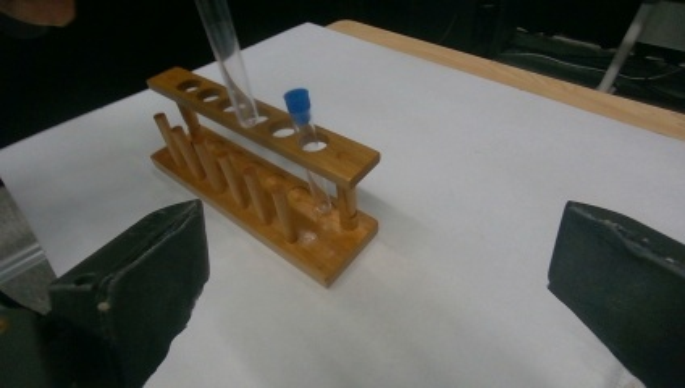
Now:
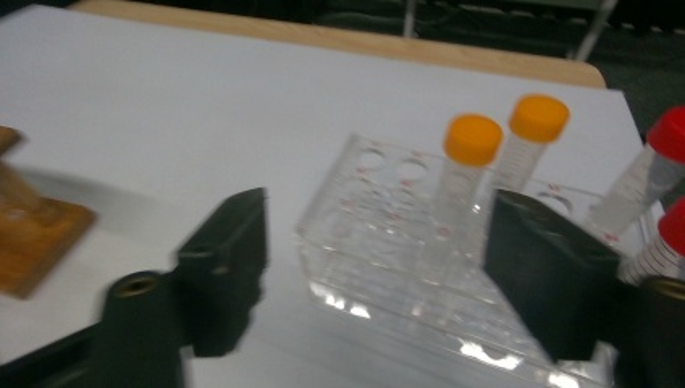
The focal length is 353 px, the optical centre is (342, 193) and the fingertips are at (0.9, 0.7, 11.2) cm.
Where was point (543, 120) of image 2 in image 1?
out of view
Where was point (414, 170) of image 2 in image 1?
out of view
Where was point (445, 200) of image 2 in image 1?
out of view
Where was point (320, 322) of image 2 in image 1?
out of view
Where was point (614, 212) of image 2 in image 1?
out of view
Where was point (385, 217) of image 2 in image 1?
out of view
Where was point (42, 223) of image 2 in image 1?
[346, 226]
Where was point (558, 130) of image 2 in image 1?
out of view
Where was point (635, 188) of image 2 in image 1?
out of view
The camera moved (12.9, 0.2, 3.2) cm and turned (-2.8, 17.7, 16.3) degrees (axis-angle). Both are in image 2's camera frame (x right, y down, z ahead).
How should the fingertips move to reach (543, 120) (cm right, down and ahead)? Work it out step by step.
Match in image 1: out of view, so can't triangulate
Depth by eye ≈ 13.8 cm
Right of the camera = (x − centre x) × depth ÷ focal length = (543 − 342) × 13.8 ÷ 353 = 7.9 cm
Down from the camera = (y − centre y) × depth ÷ focal length = (120 − 193) × 13.8 ÷ 353 = -2.9 cm
Offset = (right, down, depth) − fingertips = (7.9, -2.9, 13.8) − (0.9, 0.7, 11.2) = (7.0, -3.6, 2.6) cm
Between the fingers? no
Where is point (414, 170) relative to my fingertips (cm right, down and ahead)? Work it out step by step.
Match in image 1: out of view, so can't triangulate
Depth by eye ≈ 19.4 cm
Right of the camera = (x − centre x) × depth ÷ focal length = (414 − 342) × 19.4 ÷ 353 = 4.0 cm
Down from the camera = (y − centre y) × depth ÷ focal length = (170 − 193) × 19.4 ÷ 353 = -1.3 cm
Offset = (right, down, depth) − fingertips = (4.0, -1.3, 19.4) − (0.9, 0.7, 11.2) = (3.1, -2.0, 8.2) cm
Between the fingers? no
